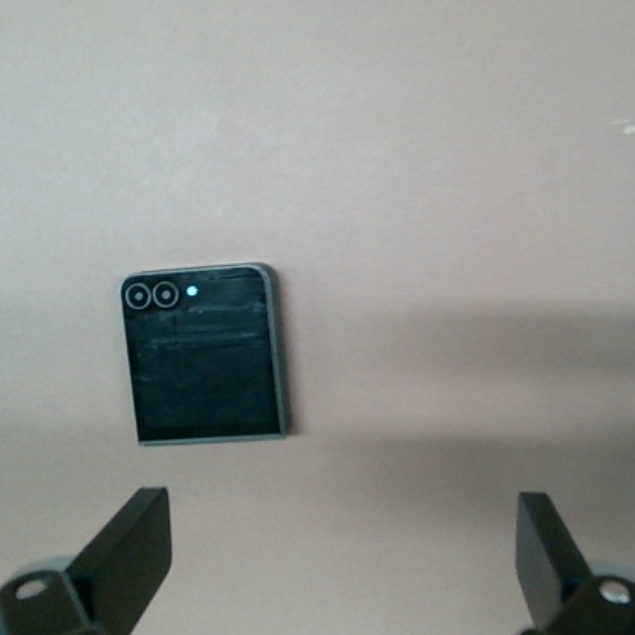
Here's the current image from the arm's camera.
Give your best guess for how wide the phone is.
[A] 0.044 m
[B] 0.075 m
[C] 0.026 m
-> B
